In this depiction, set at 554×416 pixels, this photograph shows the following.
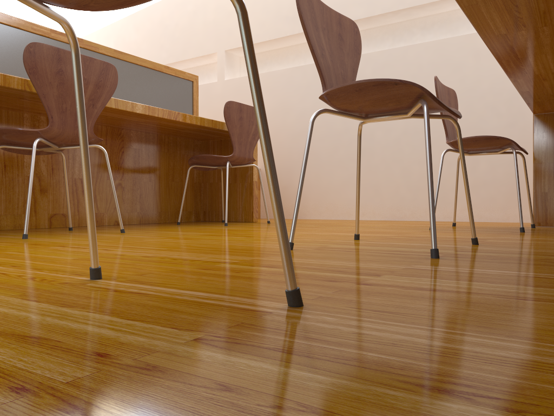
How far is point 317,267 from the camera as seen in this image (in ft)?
2.83

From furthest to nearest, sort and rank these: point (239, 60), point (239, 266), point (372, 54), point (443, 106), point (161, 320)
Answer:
1. point (239, 60)
2. point (372, 54)
3. point (443, 106)
4. point (239, 266)
5. point (161, 320)

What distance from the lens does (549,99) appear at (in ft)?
6.74

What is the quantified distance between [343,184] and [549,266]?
2.73 m

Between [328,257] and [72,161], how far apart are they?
1.94 m

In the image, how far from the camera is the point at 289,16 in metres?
3.83

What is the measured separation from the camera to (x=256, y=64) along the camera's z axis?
0.51m

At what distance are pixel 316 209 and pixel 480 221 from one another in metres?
1.19

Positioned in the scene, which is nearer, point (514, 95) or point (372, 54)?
point (514, 95)

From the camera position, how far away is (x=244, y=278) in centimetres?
74

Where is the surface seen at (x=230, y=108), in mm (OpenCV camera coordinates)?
(-256, -544, 2629)

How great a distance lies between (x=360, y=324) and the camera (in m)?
0.45

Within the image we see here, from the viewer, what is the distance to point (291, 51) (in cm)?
408

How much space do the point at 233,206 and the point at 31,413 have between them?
2931 mm

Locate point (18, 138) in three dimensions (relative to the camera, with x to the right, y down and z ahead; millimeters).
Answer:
(-957, -255, 1773)

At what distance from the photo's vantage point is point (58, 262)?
949 mm

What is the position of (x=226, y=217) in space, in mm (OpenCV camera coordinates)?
(-274, 51, 2596)

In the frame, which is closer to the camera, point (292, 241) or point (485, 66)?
point (292, 241)

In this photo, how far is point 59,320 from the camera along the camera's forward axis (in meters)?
0.47

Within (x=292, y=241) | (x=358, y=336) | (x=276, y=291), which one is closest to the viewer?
(x=358, y=336)

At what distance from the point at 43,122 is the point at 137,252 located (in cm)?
158

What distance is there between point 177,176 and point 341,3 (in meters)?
1.79

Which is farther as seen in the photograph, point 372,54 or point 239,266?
point 372,54
